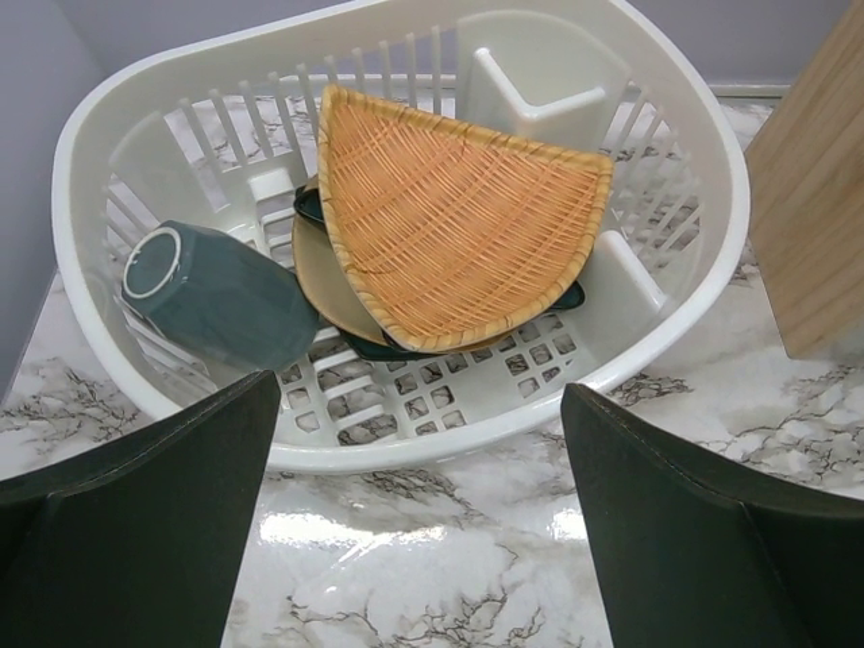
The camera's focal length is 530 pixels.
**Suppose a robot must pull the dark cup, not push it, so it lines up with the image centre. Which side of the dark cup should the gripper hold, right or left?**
Right.

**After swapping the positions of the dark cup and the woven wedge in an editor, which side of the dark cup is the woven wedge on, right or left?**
Left.

